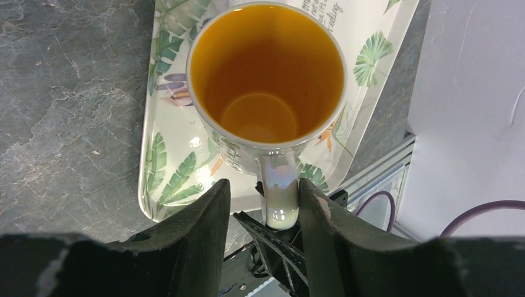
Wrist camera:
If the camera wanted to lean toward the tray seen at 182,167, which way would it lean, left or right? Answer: Left
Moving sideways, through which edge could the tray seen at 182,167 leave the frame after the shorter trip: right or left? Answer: Left
